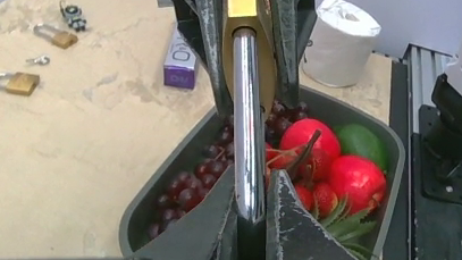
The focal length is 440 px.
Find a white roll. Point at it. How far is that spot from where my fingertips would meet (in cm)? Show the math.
Where the fingertips would meet: pixel (259, 177), depth ~ 14.8 cm
White roll: pixel (341, 44), depth ~ 71.9 cm
Forward = object depth - fingertip depth = 71.9 - 14.8 = 57.1 cm
Right of the fingertips ~ 10.0 cm
Down from the fingertips ~ -12.1 cm
Total distance = sqrt(forward**2 + right**2 + down**2) = sqrt(57.1**2 + 10.0**2 + (-12.1)**2) = 59.2 cm
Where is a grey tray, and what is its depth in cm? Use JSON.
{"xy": [336, 112], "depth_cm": 64.5}
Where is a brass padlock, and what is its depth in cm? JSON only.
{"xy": [13, 83], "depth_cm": 62.0}
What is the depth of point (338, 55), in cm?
73.3
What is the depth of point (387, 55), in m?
0.938
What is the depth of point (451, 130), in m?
0.630
